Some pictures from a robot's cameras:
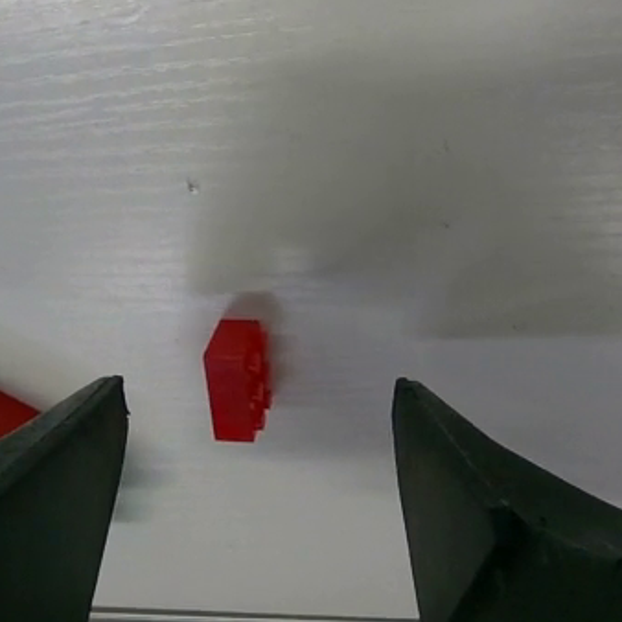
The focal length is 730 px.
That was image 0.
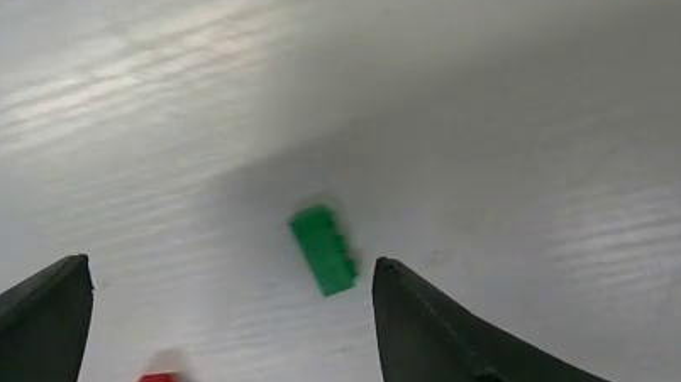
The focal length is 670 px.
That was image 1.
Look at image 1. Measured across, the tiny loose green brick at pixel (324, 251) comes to 12 mm.
